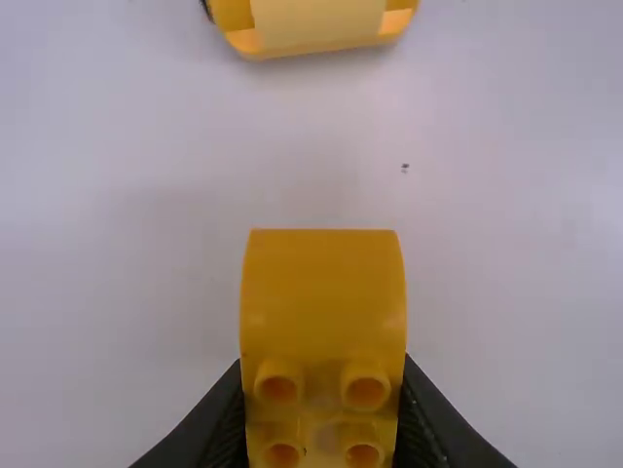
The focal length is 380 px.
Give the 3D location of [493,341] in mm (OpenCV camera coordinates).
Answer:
(65, 39, 141)

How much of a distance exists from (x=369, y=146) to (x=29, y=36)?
4.54 inches

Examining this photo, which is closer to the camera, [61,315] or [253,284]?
[253,284]

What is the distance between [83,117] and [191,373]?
9.9cm

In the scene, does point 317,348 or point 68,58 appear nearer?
point 317,348

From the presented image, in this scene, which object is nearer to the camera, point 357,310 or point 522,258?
point 357,310

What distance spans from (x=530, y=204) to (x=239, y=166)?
10.1 cm

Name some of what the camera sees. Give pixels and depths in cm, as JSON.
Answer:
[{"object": "yellow curved block", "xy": [323, 312], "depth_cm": 7.2}]

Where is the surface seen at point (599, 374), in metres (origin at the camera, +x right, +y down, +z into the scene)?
(0.106, 0.052, 0.143)

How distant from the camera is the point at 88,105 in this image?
4.94 inches

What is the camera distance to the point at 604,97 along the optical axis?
4.87 inches

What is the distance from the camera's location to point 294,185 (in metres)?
0.130

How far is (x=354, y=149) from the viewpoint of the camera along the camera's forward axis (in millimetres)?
128

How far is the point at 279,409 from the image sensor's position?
0.243ft

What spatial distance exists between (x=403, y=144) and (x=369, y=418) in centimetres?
8.7

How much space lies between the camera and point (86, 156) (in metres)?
0.129

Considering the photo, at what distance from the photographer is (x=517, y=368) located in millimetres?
143

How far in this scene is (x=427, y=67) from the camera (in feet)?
0.401
